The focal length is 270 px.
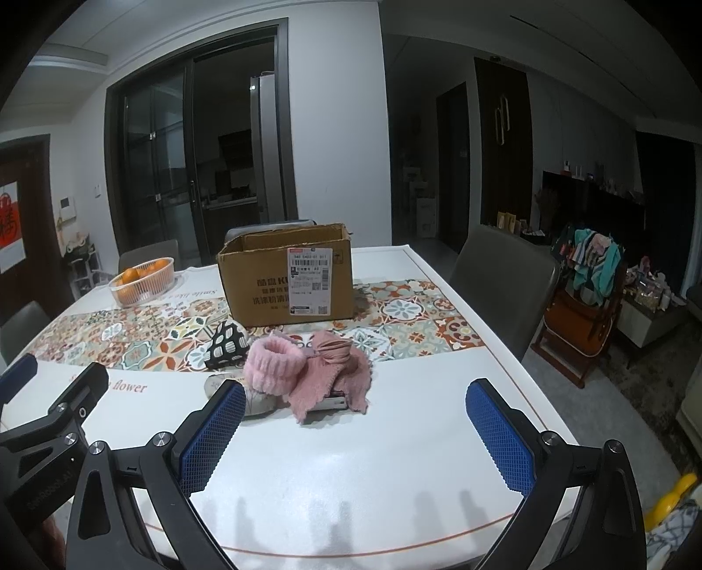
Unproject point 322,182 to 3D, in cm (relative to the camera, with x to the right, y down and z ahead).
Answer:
(-19.9, -73.2, 153.8)

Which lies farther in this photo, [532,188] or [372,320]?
[532,188]

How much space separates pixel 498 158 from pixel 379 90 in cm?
154.3

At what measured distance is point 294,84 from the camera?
122.2 cm

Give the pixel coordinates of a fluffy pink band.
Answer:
[273,364]

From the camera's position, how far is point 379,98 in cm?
130.8

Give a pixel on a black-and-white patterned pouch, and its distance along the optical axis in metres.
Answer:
(227,343), 0.378 metres

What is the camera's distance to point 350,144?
4.716ft

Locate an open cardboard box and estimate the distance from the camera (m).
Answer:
(288, 279), 0.450 m

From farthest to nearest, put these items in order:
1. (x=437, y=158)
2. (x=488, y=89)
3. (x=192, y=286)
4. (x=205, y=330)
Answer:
(x=437, y=158) > (x=488, y=89) > (x=192, y=286) > (x=205, y=330)

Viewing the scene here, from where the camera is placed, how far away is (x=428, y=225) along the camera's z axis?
3665 millimetres

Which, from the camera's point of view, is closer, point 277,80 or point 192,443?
point 192,443

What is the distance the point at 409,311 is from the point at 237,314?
12.91 inches

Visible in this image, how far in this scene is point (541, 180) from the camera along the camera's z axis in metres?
2.239

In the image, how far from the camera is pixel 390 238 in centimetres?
173.5

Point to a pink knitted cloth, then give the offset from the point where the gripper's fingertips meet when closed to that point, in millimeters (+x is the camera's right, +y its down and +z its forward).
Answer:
(336, 371), offset (-23, 46, 186)

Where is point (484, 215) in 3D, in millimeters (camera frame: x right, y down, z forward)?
(1317, -879, 2426)

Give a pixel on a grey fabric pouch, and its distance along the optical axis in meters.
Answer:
(259,401), 0.293 meters

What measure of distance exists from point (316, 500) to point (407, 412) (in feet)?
0.489

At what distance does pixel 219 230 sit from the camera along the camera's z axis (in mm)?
3435

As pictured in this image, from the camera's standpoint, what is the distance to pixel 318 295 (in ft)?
1.547

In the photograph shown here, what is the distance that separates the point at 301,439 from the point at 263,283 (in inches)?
10.75
